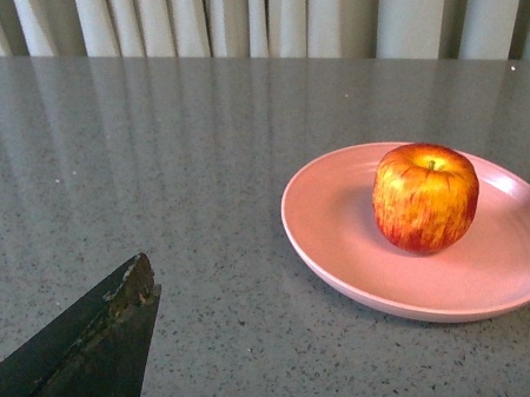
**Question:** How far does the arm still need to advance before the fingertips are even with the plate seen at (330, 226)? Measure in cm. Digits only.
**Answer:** 20.0

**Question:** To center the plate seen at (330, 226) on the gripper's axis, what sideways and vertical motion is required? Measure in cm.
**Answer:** right by 1.4, then down by 14.7

